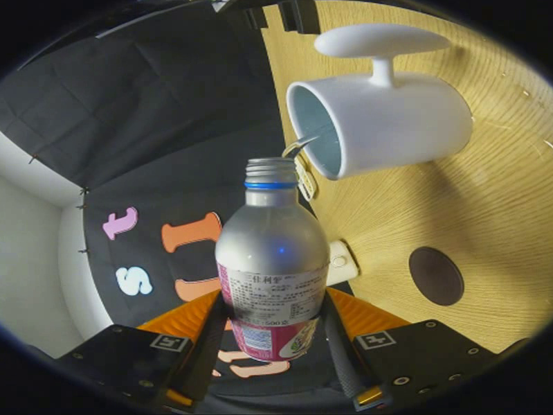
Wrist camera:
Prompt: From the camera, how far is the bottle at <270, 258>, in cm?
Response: 9.7 cm.

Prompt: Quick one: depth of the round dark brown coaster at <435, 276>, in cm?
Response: 20.0 cm.

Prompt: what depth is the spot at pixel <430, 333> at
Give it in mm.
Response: 62 mm.

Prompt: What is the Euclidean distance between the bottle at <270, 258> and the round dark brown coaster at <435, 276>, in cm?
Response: 22.0 cm.

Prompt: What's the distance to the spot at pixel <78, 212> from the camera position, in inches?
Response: 54.0 in.

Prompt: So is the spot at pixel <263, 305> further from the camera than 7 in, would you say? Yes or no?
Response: No.

